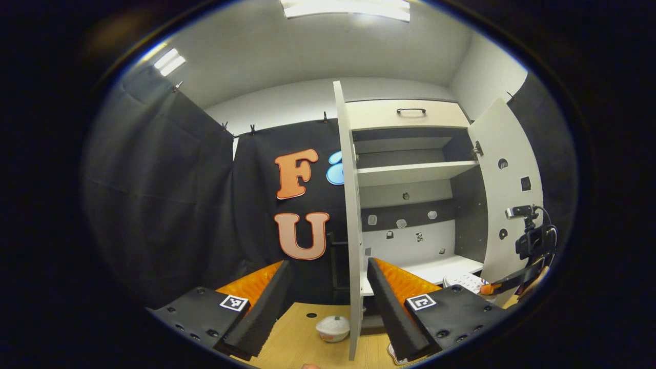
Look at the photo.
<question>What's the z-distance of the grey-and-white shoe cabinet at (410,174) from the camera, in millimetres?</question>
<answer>587 mm</answer>
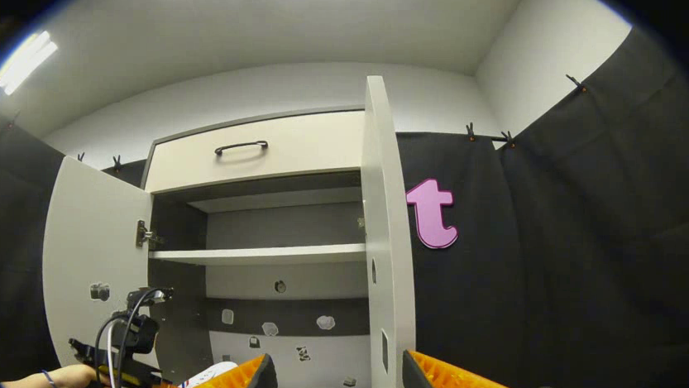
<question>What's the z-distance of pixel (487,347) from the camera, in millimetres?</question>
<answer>694 mm</answer>
